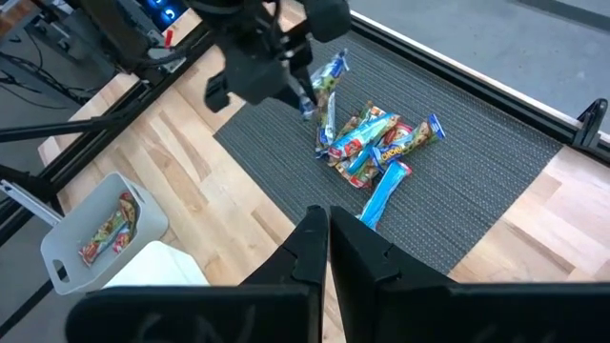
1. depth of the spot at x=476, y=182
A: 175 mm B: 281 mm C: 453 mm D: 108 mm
C: 453 mm
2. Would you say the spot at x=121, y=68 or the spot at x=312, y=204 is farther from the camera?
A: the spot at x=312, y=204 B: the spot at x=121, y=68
B: the spot at x=121, y=68
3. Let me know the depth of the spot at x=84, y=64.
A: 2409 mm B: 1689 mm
A: 2409 mm
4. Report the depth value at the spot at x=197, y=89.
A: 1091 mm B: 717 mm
B: 717 mm
